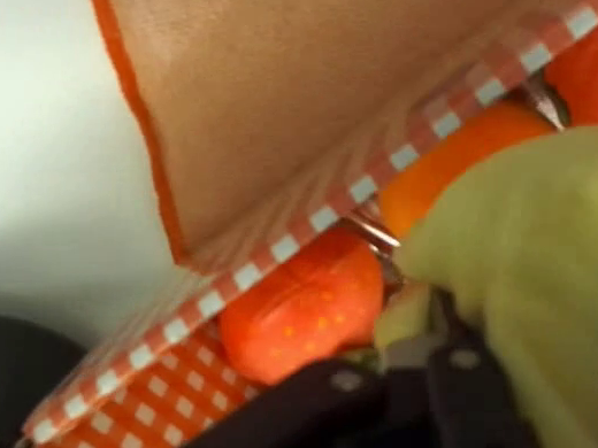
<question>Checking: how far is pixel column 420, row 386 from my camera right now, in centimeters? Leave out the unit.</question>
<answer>12.8</answer>
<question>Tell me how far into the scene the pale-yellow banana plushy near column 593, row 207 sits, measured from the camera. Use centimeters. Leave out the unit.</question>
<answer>14.1</answer>
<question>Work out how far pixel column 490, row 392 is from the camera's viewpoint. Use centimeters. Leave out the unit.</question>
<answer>11.4</answer>
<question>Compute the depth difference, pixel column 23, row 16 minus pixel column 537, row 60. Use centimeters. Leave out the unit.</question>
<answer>9.5</answer>
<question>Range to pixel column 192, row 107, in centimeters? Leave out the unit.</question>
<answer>26.8</answer>
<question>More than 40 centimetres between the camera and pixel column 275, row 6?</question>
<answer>no</answer>
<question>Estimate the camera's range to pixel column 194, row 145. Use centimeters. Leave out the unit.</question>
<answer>27.4</answer>
